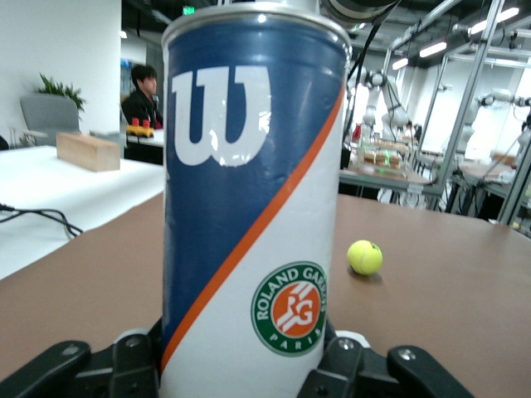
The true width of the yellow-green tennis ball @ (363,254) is 7 cm.
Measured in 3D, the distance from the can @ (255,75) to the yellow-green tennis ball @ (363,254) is 57 cm.
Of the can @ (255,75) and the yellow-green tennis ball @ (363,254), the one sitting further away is the yellow-green tennis ball.
